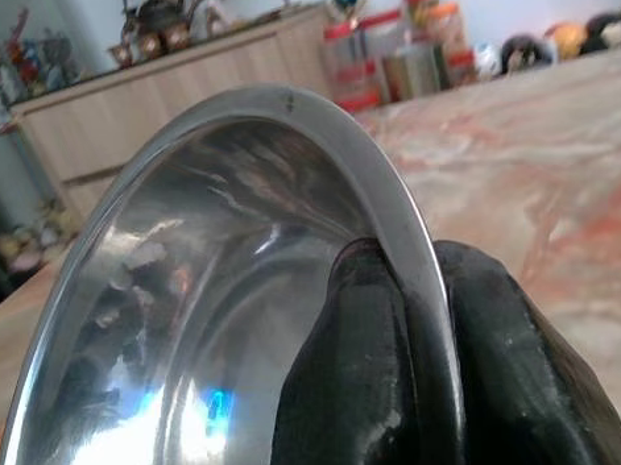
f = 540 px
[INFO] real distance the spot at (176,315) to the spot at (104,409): 0.037 m.
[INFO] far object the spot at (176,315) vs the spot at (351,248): The spot at (176,315).
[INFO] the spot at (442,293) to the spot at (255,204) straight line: 0.098 m.
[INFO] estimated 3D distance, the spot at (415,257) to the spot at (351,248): 0.015 m.
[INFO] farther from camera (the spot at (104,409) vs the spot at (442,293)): The spot at (104,409).
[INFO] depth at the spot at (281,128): 0.117 m.
